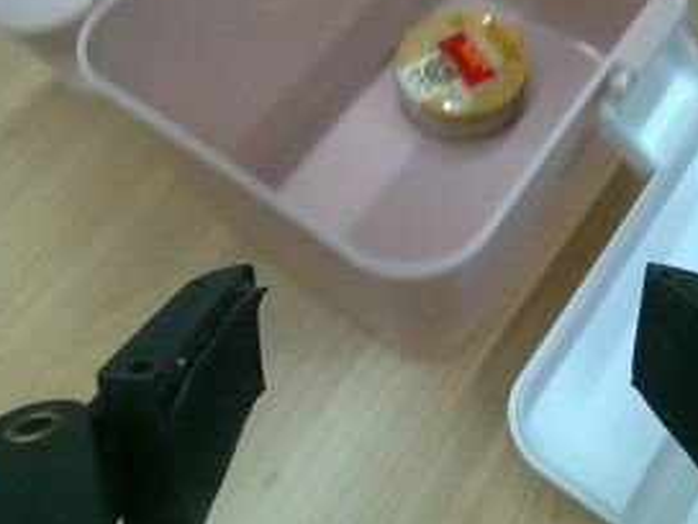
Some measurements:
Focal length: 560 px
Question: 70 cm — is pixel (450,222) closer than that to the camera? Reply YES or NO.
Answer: YES

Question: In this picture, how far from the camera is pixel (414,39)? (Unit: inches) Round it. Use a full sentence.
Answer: Pixel (414,39) has a depth from the camera of 12 in.

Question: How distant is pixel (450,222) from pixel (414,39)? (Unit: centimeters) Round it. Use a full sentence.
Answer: As the crow flies, pixel (414,39) to pixel (450,222) is 10 cm.

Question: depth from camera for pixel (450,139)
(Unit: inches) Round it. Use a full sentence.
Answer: Measured from the camera, pixel (450,139) is 12 in away.

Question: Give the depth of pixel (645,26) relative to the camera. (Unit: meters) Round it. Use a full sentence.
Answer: Pixel (645,26) has a depth from the camera of 0.16 m.

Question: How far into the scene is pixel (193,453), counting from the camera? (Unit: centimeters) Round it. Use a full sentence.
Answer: Pixel (193,453) lies at roughly 7 cm from the camera.

